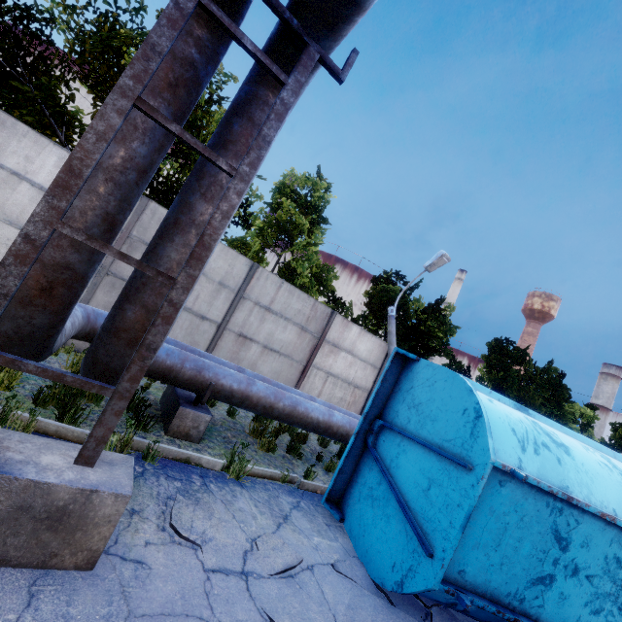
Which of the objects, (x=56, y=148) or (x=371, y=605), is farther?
(x=56, y=148)

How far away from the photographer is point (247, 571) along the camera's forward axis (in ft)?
9.90

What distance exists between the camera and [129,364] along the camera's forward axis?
8.20 ft

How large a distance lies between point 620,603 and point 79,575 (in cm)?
520

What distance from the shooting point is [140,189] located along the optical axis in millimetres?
2984

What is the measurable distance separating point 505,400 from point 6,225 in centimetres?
928

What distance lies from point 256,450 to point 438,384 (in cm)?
386

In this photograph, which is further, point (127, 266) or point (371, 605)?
point (127, 266)

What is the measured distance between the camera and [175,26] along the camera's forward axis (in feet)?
7.91

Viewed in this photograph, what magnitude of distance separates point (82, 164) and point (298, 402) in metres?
5.07

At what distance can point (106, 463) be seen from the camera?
2588 millimetres

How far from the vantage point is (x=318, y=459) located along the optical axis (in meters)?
7.39

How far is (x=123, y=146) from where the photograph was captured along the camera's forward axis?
2736 millimetres

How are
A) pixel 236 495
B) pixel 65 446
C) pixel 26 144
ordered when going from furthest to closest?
pixel 26 144, pixel 236 495, pixel 65 446

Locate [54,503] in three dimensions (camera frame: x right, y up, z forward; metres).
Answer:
(-1.77, -1.33, 2.15)

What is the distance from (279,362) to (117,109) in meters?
7.41

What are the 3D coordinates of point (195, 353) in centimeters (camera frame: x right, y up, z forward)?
(-224, -82, 605)

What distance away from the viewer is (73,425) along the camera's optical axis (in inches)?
157

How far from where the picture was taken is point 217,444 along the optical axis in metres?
5.58

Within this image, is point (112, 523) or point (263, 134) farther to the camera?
point (263, 134)

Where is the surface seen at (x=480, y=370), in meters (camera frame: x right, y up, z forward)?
(10.28, -3.62, 18.86)

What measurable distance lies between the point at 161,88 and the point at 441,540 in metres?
5.17

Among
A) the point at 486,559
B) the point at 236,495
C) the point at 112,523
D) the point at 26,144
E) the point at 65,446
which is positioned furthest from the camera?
the point at 26,144
